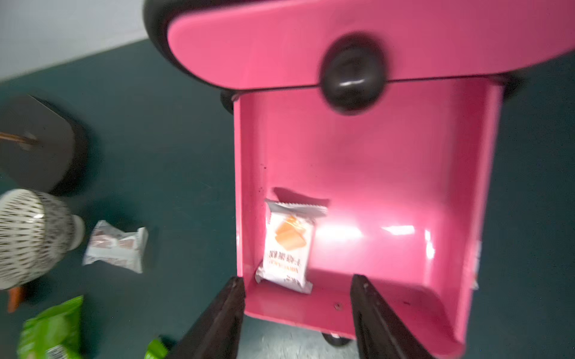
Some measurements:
Q: Quick one: depth of the point at (457, 233)?
Options: 10.5 cm | 5.0 cm | 15.3 cm | 7.3 cm
A: 15.3 cm
Q: Distance of the white cookie at pixel (287, 246) from the lens?
Options: 18.0 cm | 8.3 cm
A: 18.0 cm
Q: Depth-wise, which is further back, the point at (199, 48) or the point at (290, 192)?
Options: the point at (290, 192) | the point at (199, 48)
A: the point at (290, 192)
